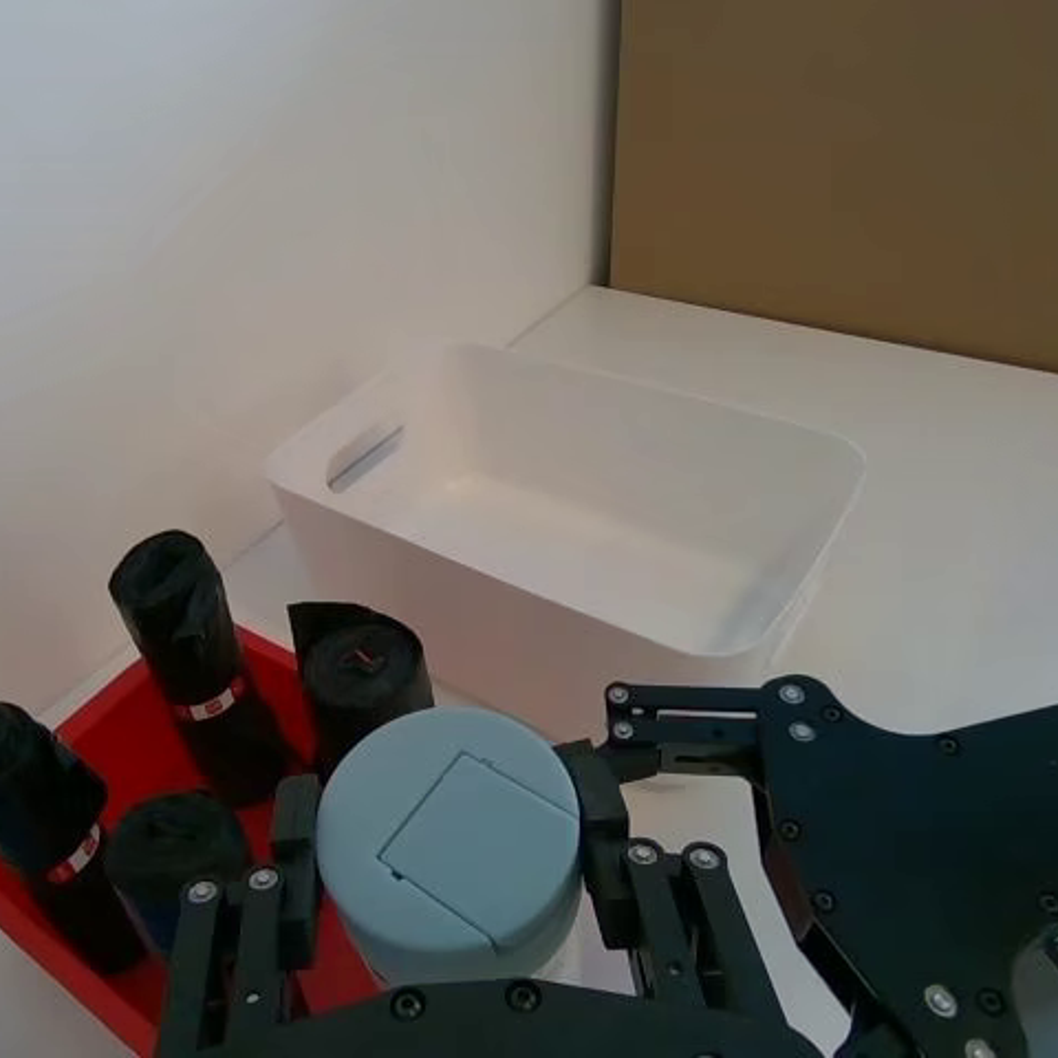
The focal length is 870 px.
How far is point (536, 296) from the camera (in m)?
0.870
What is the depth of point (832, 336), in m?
0.804
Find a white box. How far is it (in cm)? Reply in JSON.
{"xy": [366, 441], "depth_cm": 59.4}
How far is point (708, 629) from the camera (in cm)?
52.8
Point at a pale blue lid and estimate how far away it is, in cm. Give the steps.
Location: (463, 847)
Edges: (316, 852), (577, 835)
Apparent size = √((577 − 316)² + (852 − 835)²) = 262 px
Real size ≈ 4.9 cm
Distance = focal length × real size / apparent size = 870 × 4.9 / 262 = 16.3 cm
